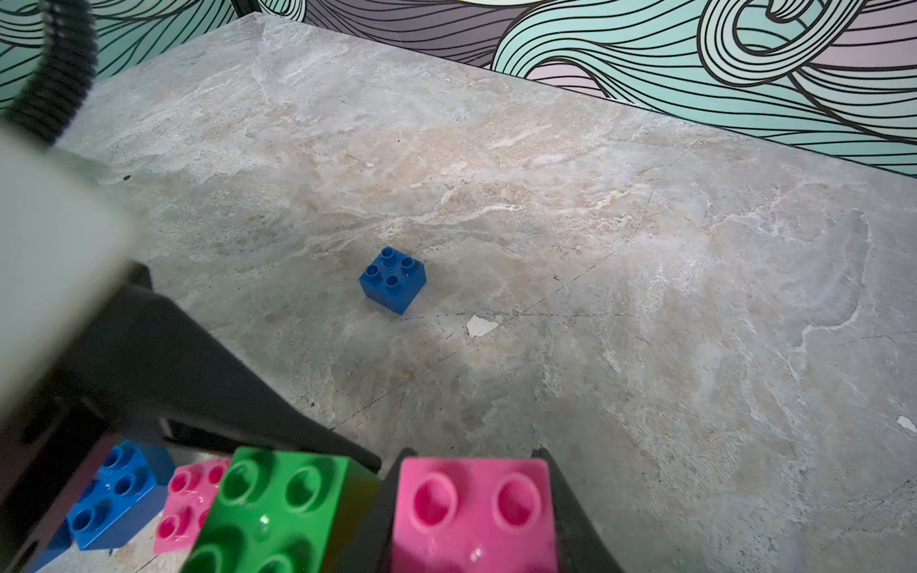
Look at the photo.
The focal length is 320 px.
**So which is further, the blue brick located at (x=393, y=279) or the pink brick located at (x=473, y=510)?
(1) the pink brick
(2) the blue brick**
(2) the blue brick

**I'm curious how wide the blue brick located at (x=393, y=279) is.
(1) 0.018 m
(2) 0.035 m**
(2) 0.035 m

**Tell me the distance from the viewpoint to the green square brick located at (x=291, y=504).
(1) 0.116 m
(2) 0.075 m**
(2) 0.075 m

